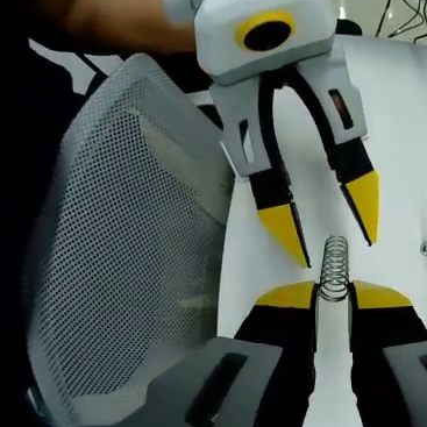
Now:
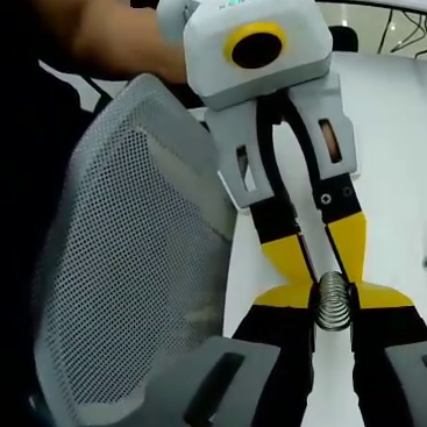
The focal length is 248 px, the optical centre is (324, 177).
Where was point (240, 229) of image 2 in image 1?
[234, 209]
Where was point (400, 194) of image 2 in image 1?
[398, 178]
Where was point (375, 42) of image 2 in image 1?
[372, 27]
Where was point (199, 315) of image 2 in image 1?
[193, 302]
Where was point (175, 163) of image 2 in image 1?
[168, 145]
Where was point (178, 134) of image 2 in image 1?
[172, 115]
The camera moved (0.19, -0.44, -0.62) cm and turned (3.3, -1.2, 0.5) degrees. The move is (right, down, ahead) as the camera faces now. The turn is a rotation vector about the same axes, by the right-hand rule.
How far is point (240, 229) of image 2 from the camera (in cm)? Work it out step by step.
Match in image 1: (234, 209)
Lens distortion: too large to triangulate
Estimated depth ≈ 26.0 cm
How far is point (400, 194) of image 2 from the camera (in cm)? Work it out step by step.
Match in image 1: (398, 178)
Lens distortion: small
Without the rotation = (398, 178) rotated by (-3.3, 1.2, -0.5) degrees = (404, 192)
Shift in x = 404 - 400 = 4 px, too small to triangulate
Estimated depth ≈ 28.4 cm
